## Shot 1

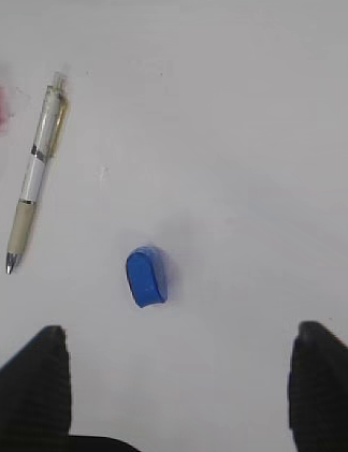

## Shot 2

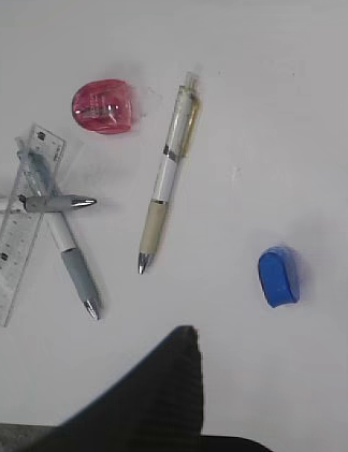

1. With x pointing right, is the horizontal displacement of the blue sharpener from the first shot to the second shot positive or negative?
positive
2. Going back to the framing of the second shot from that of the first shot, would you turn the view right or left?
left
